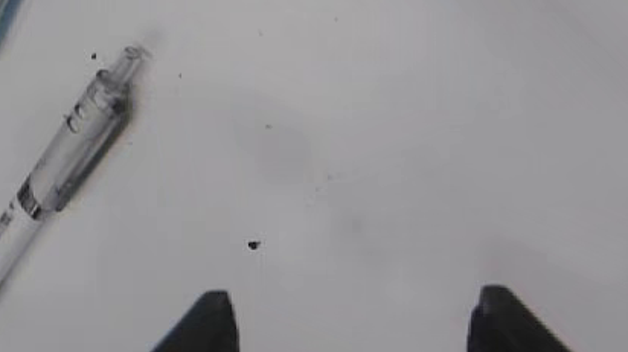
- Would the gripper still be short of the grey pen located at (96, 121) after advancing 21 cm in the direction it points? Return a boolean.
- false
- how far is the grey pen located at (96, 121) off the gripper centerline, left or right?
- left: 7.5 cm
